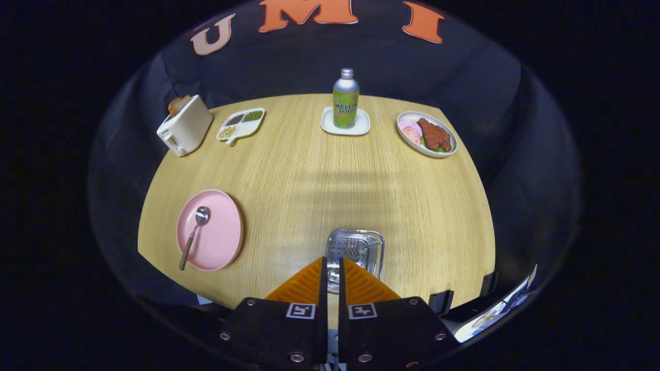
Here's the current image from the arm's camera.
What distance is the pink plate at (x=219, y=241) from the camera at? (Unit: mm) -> 288
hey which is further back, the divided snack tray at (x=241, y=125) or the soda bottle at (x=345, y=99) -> divided snack tray
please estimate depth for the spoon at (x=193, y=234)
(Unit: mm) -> 285
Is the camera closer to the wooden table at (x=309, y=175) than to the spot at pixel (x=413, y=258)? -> No.
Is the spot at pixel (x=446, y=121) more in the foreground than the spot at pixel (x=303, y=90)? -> Yes.
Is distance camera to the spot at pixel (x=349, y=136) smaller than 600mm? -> Yes.
